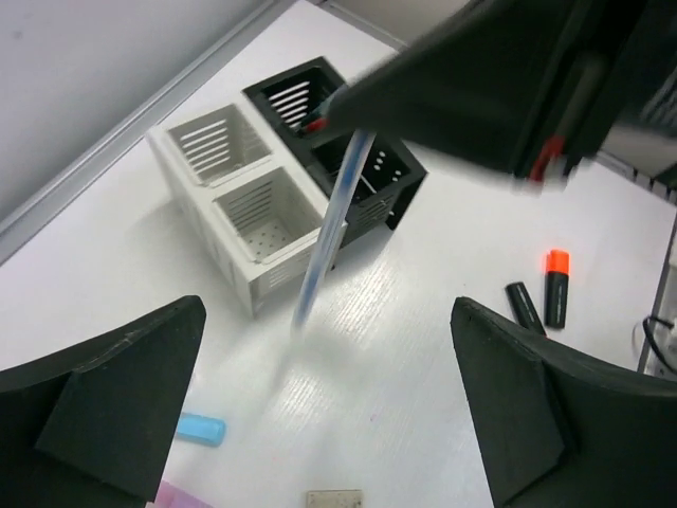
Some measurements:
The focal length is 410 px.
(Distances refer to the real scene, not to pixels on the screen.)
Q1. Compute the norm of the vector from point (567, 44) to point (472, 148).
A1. about 4.7 cm

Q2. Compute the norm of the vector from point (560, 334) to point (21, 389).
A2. about 56.1 cm

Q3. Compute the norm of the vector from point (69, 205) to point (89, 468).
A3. about 50.1 cm

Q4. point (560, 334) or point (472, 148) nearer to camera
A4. point (472, 148)

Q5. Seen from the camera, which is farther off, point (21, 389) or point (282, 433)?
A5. point (282, 433)

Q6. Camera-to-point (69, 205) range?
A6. about 49.0 cm

